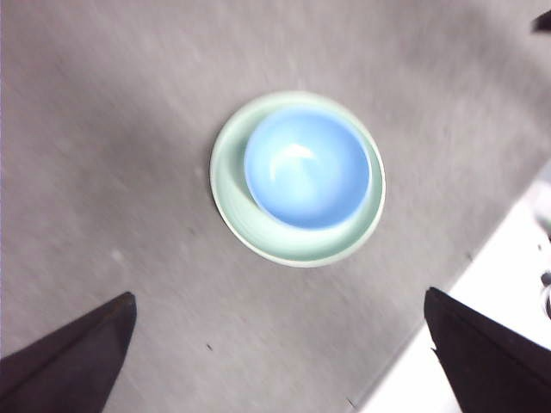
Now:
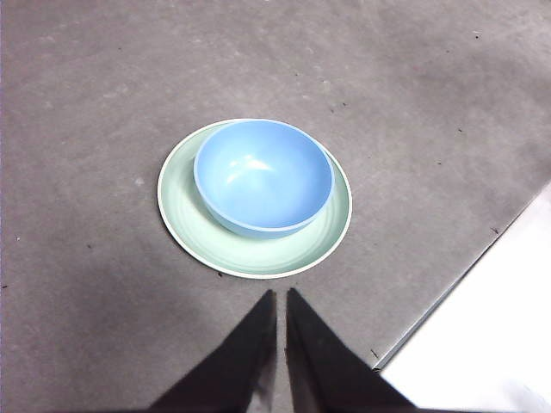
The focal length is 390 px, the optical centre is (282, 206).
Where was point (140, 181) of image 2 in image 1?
[118, 254]
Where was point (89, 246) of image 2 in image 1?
hidden
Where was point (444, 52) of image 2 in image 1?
[437, 17]
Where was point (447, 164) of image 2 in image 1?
[427, 183]
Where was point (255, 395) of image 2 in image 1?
on the gripper
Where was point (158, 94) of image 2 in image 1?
[118, 136]
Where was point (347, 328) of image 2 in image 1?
[326, 380]
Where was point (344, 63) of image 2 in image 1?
[321, 54]
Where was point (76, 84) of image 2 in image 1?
[26, 138]
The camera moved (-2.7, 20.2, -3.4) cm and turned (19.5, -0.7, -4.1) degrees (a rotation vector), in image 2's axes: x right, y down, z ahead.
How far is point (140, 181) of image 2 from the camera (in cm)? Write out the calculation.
Match in image 1: (118, 254)
Lens distortion: small
With the camera's turn undone = (118, 254) rotated by (-19.5, 0.7, 4.1) degrees = (99, 386)
Disparity in y = 386 − 181 = 205 px
Pixels from centre = 386 − 206 = 180 px
Depth = (focal length × move down − pixels from centre × move ahead) / disparity = (390 × 20.2 − 180 × (-3.4)) / 205 = (7878 − (-612)) / 205 = 8490 / 205 = 41.4 cm
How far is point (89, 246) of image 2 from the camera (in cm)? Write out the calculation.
Match in image 1: hidden, so can't triangulate
Depth ≈ 36.7 cm
